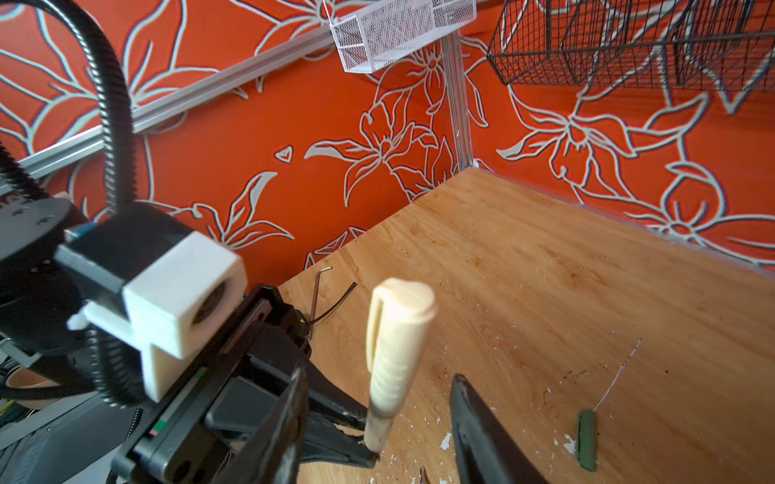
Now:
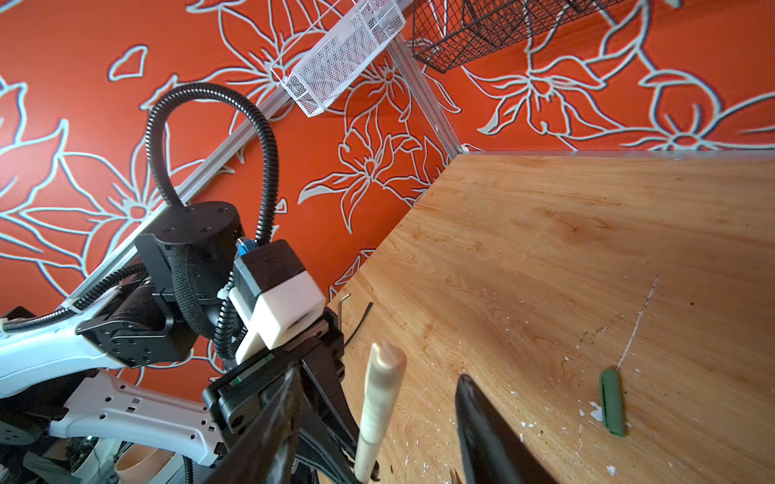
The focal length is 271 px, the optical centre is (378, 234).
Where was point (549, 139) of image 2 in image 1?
[561, 184]
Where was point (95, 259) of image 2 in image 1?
[47, 137]
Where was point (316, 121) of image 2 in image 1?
[349, 79]
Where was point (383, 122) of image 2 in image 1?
[411, 107]
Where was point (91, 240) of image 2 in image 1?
[48, 111]
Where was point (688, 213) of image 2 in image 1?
[675, 292]
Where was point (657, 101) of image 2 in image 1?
[673, 187]
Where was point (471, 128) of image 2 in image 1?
[491, 146]
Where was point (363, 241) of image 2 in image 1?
[355, 218]
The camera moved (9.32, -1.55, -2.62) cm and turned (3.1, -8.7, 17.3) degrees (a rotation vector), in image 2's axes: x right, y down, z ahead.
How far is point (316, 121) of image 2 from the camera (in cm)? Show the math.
Match in image 1: (349, 79)
Lens distortion: small, but non-square pixels can throw off triangulation
Estimated depth: about 68.0 cm
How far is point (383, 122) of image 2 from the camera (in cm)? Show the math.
Match in image 1: (411, 107)
Lens distortion: small, but non-square pixels can throw off triangulation
Estimated depth: about 75.5 cm
